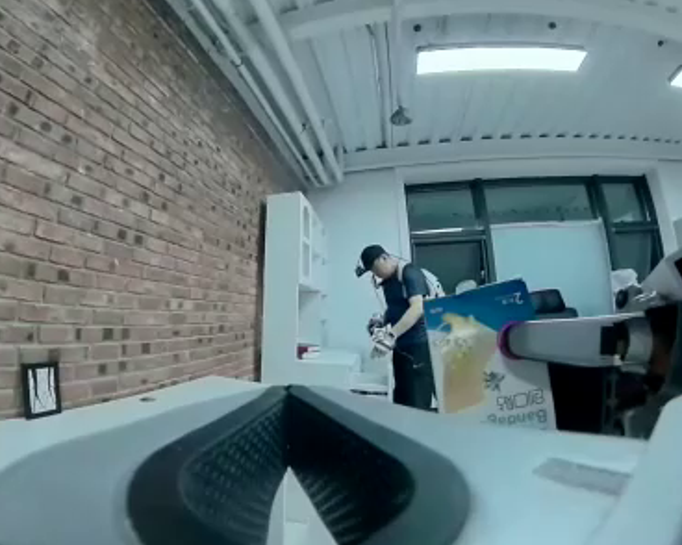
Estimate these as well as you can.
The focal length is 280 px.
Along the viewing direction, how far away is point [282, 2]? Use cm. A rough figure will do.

132 cm.

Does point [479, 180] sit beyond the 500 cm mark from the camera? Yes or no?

No.

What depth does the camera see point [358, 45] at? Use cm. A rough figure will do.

174 cm.

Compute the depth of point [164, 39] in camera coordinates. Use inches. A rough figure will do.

35 in.

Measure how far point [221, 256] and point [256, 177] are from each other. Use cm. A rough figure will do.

80 cm.

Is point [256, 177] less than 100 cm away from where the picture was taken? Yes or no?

No.

